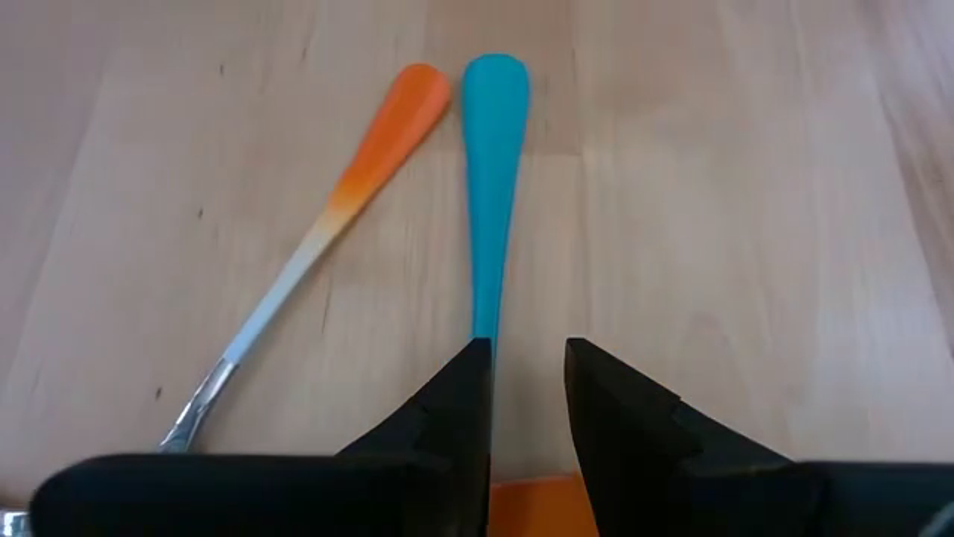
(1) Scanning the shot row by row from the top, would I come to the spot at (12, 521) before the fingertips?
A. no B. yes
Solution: A. no
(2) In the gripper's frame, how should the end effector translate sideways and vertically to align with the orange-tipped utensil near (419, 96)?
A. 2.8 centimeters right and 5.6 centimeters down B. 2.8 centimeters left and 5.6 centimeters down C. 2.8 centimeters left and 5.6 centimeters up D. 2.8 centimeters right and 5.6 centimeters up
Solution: C. 2.8 centimeters left and 5.6 centimeters up
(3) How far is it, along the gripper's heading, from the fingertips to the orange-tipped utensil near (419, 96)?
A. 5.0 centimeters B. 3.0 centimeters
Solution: A. 5.0 centimeters
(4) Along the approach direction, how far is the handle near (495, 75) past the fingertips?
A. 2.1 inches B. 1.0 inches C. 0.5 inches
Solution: A. 2.1 inches
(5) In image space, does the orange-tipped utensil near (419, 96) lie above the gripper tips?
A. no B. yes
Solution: B. yes
